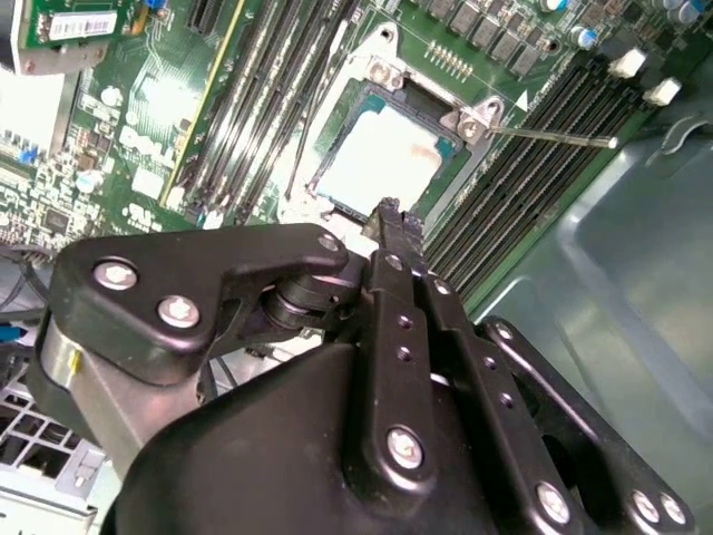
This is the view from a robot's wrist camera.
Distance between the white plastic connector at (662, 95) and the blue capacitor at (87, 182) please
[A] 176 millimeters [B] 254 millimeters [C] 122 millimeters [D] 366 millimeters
[B] 254 millimeters
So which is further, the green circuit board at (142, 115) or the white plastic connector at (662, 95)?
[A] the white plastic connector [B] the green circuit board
[B] the green circuit board
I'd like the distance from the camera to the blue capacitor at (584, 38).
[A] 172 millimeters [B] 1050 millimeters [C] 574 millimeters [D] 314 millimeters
[A] 172 millimeters
